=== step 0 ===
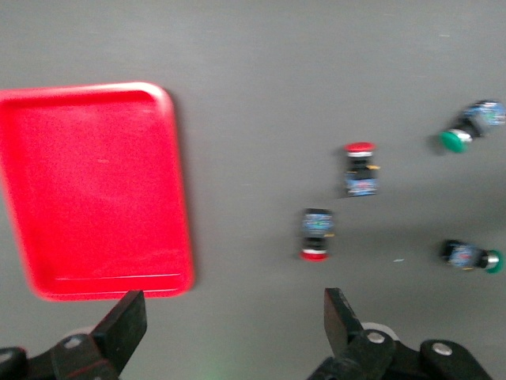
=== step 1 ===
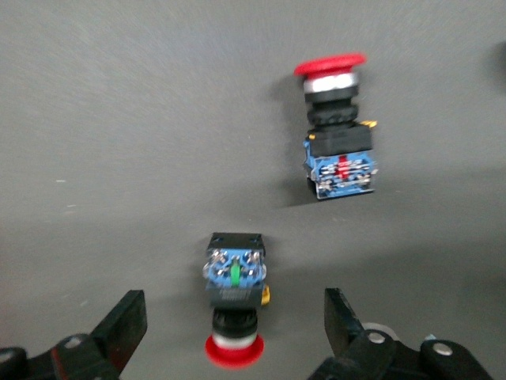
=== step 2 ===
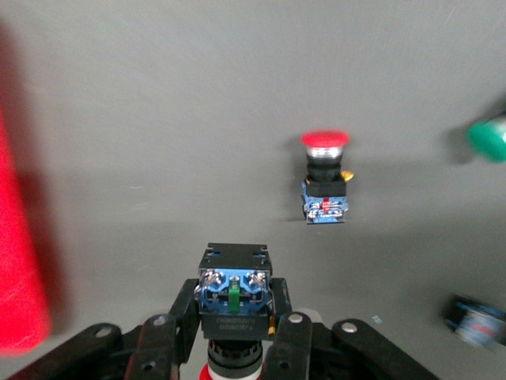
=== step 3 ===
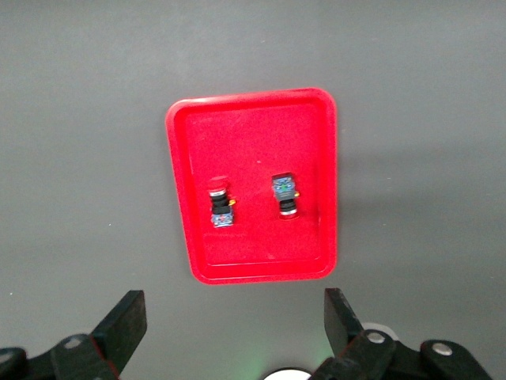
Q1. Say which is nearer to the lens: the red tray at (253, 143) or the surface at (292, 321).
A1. That would be the red tray at (253, 143).

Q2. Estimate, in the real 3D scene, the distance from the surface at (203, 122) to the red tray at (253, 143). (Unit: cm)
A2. Roughly 8.8 centimeters in a straight line.

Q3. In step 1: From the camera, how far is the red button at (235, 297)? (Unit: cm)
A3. It's roughly 18.3 centimeters from the lens.

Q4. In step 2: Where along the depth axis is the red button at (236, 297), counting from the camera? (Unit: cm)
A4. Its depth is about 14.2 centimeters.

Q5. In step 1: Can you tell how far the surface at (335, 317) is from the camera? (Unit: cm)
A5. Around 12.9 centimeters.

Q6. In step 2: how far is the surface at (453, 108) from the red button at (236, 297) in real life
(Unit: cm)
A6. 24.2 centimeters or so.

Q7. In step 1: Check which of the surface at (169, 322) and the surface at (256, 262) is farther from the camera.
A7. The surface at (169, 322) is more distant.

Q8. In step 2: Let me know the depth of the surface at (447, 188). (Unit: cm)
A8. Estimated at 27.9 centimeters.

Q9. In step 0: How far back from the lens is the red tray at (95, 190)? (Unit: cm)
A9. The depth is 48.2 centimeters.

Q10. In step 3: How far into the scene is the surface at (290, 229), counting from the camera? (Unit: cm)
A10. Looks like 55.9 centimeters.

